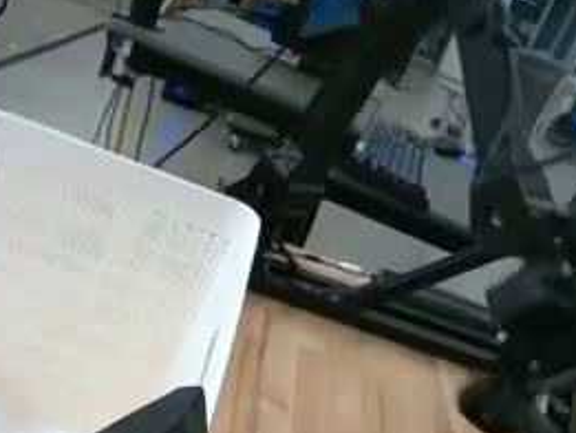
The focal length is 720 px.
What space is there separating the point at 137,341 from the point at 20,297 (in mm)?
83

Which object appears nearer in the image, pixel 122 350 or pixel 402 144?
pixel 122 350

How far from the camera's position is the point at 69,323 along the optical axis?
0.496 meters

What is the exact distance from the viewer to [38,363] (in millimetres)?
505

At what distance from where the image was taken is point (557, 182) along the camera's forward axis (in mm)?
590

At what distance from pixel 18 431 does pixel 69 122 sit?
122.92 inches

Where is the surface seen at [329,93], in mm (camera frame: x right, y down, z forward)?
(45, -126, 759)

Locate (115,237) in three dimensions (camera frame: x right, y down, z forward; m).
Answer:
(-0.112, 0.015, 0.477)

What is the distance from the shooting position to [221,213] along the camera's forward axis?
46.8 centimetres

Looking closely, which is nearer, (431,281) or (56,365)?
(56,365)

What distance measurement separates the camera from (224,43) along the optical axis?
4.487 ft

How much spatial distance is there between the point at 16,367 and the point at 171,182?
0.178 meters

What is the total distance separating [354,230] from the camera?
1183 mm

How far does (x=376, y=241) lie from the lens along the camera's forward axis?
1157 millimetres

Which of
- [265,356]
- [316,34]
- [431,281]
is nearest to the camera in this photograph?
[265,356]

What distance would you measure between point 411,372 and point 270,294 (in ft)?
0.618

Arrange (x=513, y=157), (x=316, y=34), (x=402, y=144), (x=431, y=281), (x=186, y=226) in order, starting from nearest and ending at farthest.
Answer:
1. (x=186, y=226)
2. (x=513, y=157)
3. (x=431, y=281)
4. (x=316, y=34)
5. (x=402, y=144)

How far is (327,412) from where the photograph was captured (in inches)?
26.42

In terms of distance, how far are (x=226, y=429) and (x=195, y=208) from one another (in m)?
0.226

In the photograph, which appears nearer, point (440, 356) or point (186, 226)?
point (186, 226)

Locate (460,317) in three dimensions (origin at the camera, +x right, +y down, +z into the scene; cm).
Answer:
(22.8, 13.3, 92.5)

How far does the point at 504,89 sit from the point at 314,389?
0.334 metres

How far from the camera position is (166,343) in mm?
494
